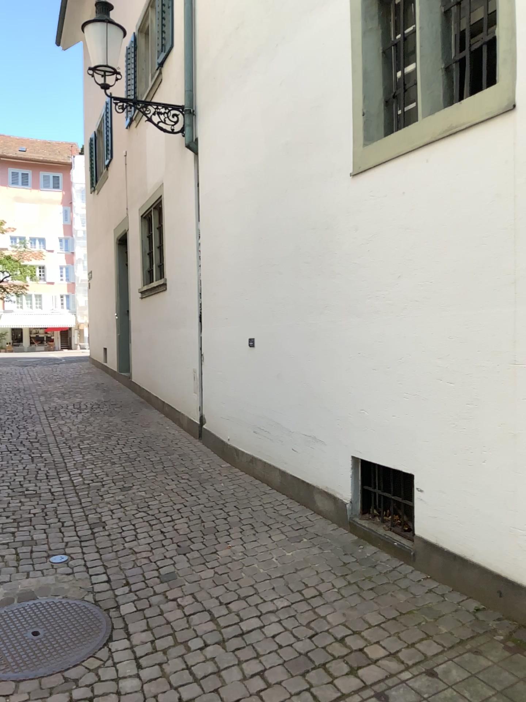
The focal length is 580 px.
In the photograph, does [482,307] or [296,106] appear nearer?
[482,307]

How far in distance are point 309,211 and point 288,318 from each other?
860 mm

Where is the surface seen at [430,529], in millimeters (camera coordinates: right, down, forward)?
(912, 990, 3205)

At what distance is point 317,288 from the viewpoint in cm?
422

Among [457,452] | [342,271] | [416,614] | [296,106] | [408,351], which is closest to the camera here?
[416,614]

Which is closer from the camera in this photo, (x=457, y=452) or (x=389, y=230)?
(x=457, y=452)

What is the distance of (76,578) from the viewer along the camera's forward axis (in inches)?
136

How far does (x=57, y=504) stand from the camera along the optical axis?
4.59 meters

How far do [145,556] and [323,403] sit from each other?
1.58 m

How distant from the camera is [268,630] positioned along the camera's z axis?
2801 millimetres

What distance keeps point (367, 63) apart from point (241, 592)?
130 inches

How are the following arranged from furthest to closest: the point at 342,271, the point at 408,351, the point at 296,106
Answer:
the point at 296,106, the point at 342,271, the point at 408,351

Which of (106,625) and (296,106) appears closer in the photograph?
(106,625)

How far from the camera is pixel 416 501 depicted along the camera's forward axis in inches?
130

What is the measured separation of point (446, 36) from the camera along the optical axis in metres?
3.78

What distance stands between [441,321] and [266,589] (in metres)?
1.74

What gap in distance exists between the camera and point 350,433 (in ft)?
12.8

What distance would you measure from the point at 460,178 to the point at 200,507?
117 inches

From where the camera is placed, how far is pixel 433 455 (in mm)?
3180

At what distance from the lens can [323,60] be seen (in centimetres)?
405

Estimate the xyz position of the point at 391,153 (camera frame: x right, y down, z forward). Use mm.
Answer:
(753, -1151, 3438)

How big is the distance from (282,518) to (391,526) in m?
0.84

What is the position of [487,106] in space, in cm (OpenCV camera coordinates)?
(108, -117, 283)
